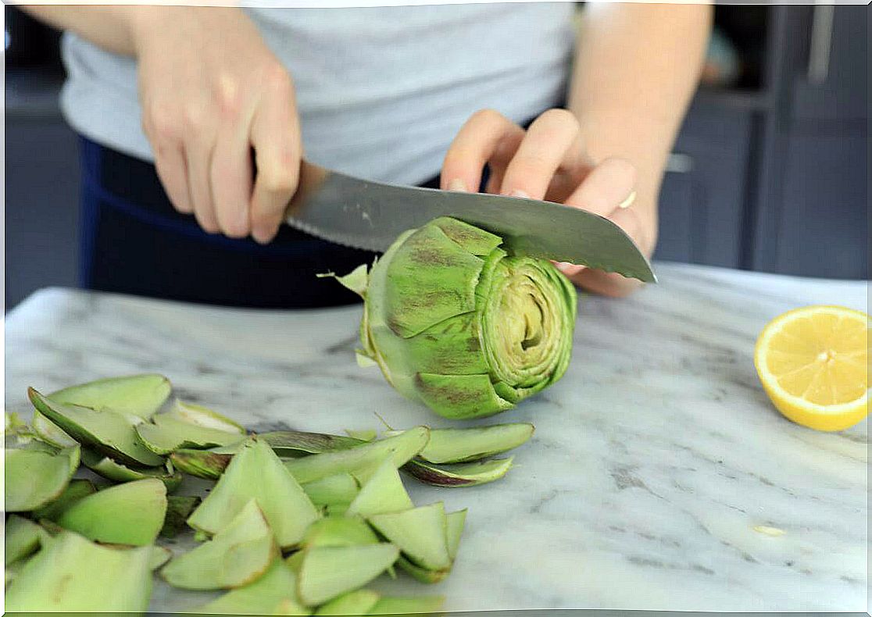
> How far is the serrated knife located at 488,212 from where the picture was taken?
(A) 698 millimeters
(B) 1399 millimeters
A
